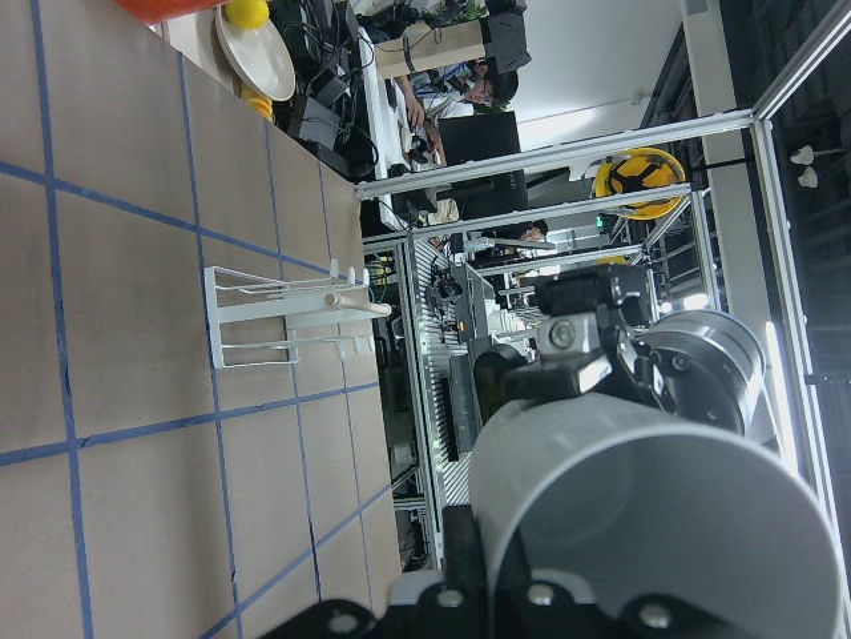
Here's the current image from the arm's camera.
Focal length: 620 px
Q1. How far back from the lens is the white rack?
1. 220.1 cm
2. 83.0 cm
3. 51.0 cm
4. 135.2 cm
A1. 2.

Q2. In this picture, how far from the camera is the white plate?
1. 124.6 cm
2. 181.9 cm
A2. 1.

